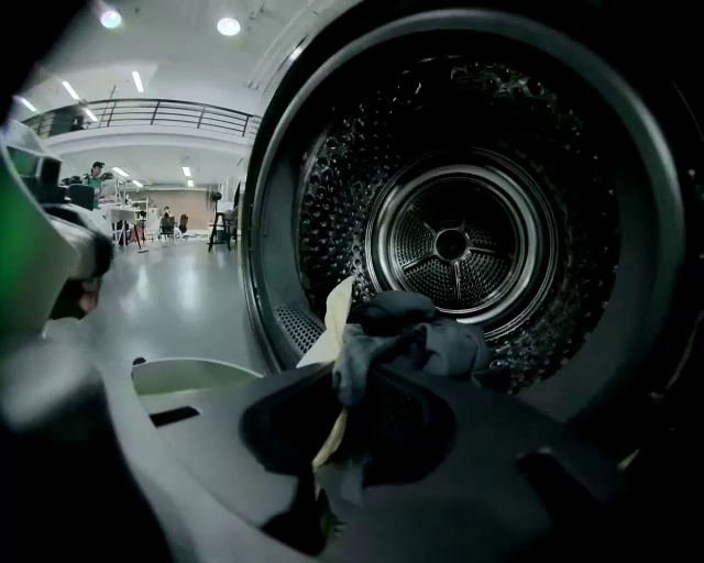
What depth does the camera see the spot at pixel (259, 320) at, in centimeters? 25.4 centimeters
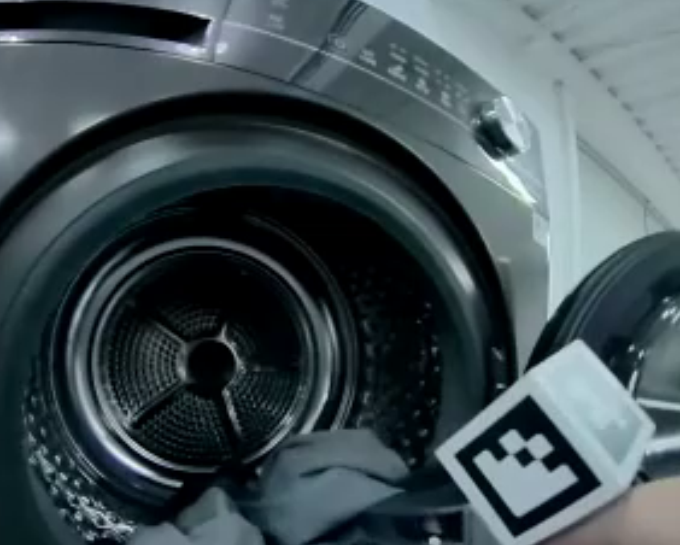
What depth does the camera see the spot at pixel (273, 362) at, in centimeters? 70.9 centimeters
